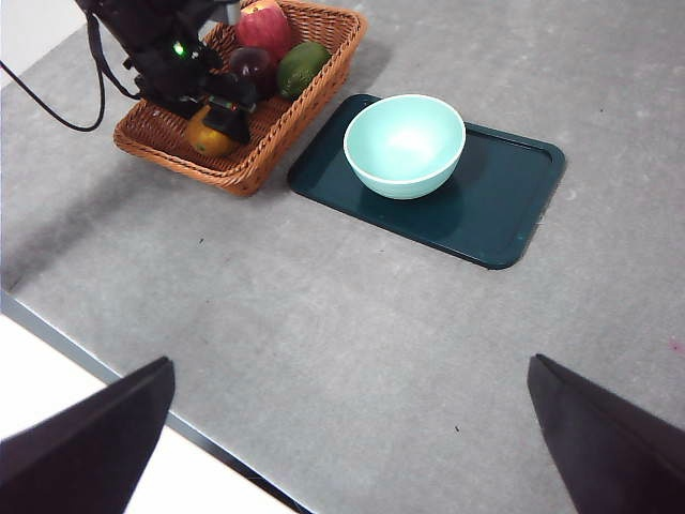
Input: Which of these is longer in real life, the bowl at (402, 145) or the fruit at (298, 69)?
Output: The bowl.
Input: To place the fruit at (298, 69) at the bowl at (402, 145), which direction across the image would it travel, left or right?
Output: Right.
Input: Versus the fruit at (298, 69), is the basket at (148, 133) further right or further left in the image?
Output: Left.
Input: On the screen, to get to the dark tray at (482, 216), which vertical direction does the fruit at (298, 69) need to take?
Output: Down.
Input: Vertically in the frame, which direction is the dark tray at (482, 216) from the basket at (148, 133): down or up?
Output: Down.
